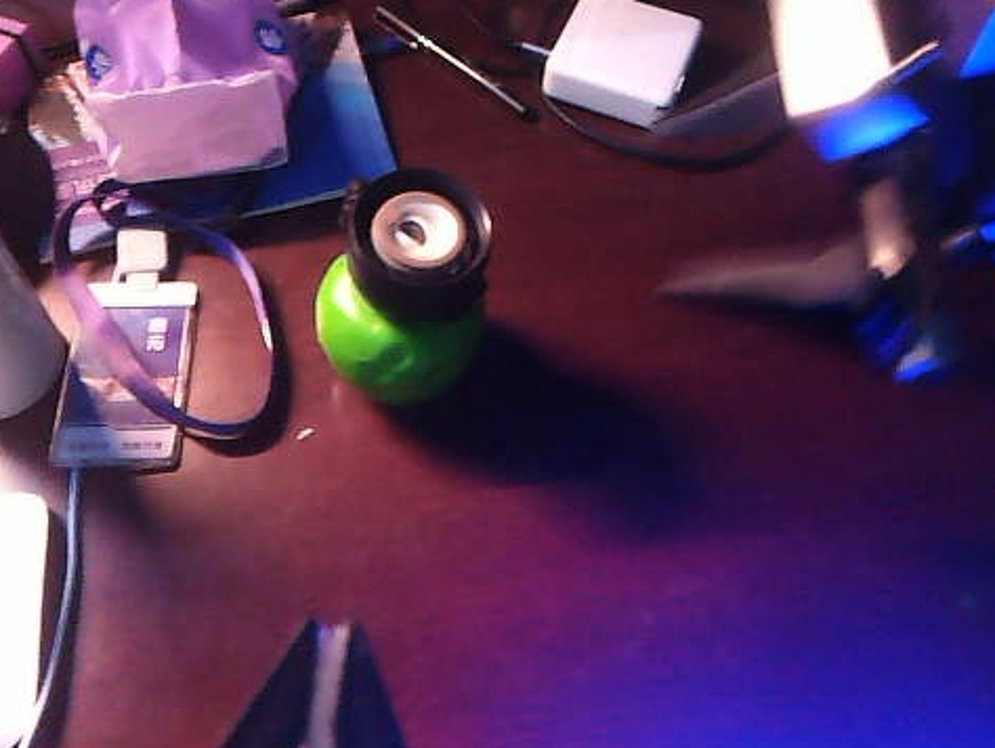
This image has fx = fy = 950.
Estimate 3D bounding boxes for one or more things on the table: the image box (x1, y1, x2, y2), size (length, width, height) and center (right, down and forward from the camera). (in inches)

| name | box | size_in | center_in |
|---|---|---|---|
| green bottle | [315, 168, 491, 406] | [3.1, 2.6, 4.5] | [-1.6, -1.1, 17.4] |
| ID card with lanyard | [52, 183, 277, 441] | [6.6, 3.8, 0.6] | [-6.9, -1.5, 19.6] |

